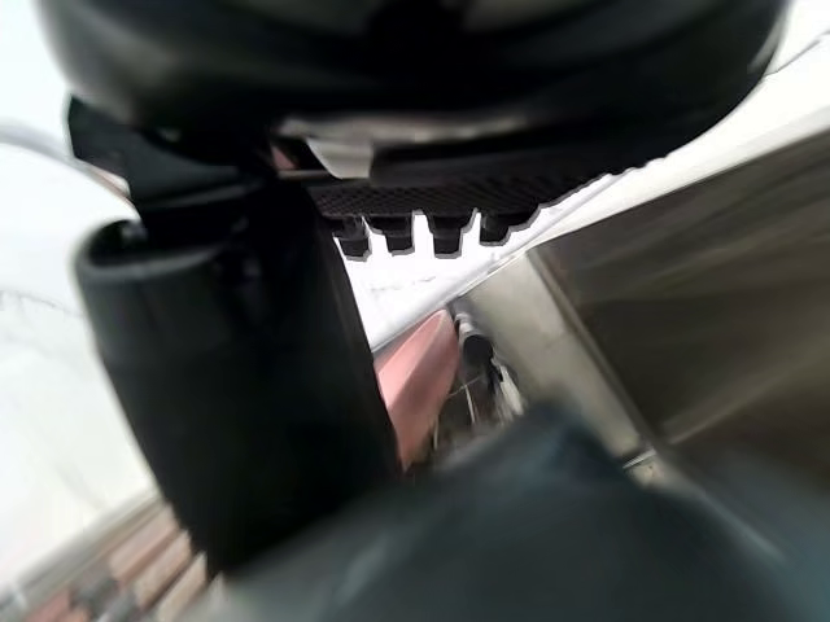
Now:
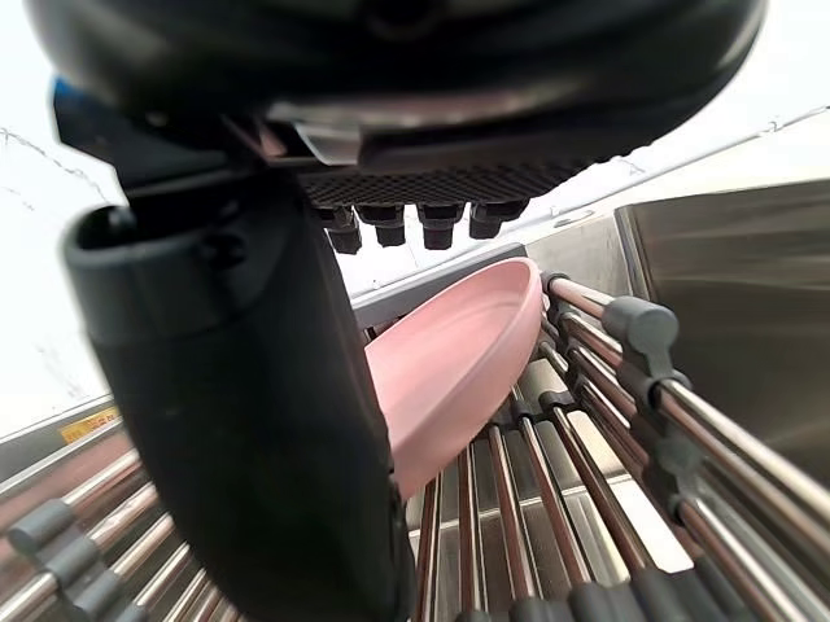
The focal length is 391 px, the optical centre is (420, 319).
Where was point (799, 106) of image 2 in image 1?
hidden
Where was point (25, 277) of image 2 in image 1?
[40, 412]
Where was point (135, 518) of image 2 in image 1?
[167, 581]
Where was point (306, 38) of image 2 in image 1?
on the gripper
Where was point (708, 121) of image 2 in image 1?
hidden
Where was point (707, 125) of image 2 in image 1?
hidden
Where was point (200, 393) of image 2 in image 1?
on the gripper
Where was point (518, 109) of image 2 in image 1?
on the gripper
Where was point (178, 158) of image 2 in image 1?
on the gripper
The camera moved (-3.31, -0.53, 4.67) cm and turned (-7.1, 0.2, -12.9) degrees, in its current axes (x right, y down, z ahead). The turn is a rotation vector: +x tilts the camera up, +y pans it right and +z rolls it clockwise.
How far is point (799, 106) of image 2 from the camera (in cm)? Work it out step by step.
In image 1: hidden, so can't triangulate
Depth by eye ≈ 35.3 cm
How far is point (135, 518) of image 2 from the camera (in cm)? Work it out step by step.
In image 1: (167, 581)
Lens distortion: small
With the camera's turn undone = (167, 581) rotated by (7.1, -0.2, 12.9) degrees = (137, 459)
Shift in y = 459 - 518 = -59 px
Pixels from centre = 459 - 319 = 140 px
Depth = (focal length * move down - pixels from centre * move ahead) / shift = (391 * (-0.53) - 140 * 4.67) / (-59) = (-207.23 - 653.8) / (-59) = -861.03 / (-59) = 14.6 cm
